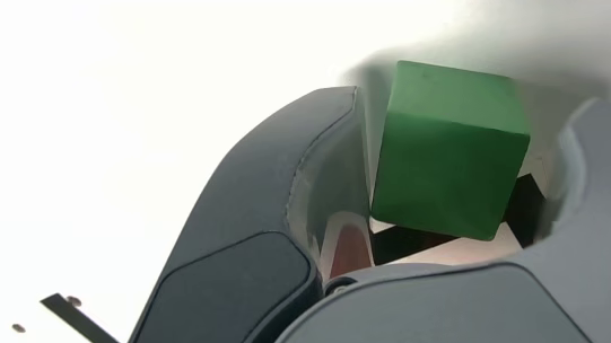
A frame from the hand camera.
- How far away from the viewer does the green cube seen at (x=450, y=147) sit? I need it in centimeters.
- About 11.7 centimeters
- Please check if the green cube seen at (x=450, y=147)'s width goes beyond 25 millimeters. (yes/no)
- Yes
